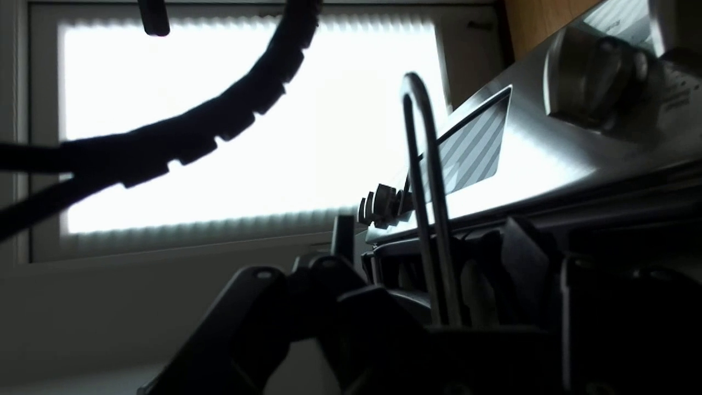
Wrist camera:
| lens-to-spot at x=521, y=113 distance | 33 cm |
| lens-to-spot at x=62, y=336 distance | 133 cm |
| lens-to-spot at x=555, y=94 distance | 22 cm |
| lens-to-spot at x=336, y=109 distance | 180 cm |
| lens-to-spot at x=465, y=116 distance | 45 cm |
